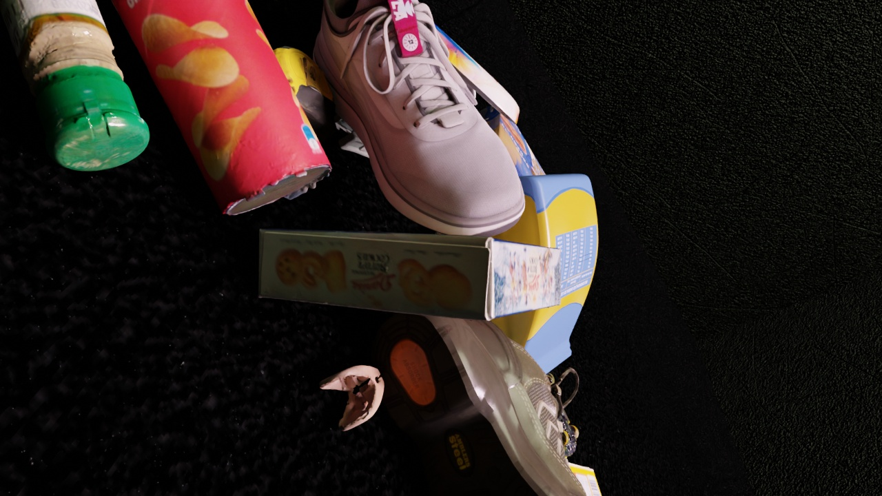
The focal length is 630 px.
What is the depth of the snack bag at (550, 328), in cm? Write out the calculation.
Edge pixels: (549, 174), (545, 373)
True size ≈ 20.5 cm
Size in pixels = √((549 − 545)² + (373 − 174)²) = 199 px
Depth = focal length × true size ÷ size in pixels = 630 × 20.5 ÷ 199 = 64.9 cm
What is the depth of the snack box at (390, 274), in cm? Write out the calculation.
Edge pixels: (259, 261), (560, 284)
True size ≈ 18.8 cm
Size in pixels = √((560 − 259)² + (284 − 261)²) = 302 px
Depth = focal length × true size ÷ size in pixels = 630 × 18.8 ÷ 302 = 39.2 cm
